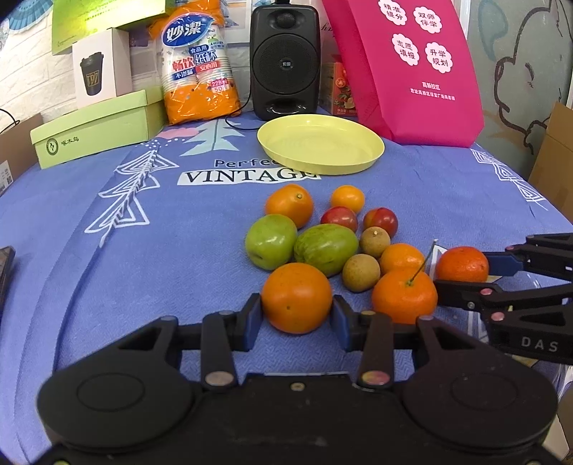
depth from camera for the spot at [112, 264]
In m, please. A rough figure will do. About 0.19 m.
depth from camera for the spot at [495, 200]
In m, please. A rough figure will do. About 0.30 m.
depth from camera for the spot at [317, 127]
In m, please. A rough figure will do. About 0.43 m.
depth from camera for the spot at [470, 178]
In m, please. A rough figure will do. About 0.35 m.
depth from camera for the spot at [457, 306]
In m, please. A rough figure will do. About 0.14 m.
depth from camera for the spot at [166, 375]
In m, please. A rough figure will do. About 0.06 m.
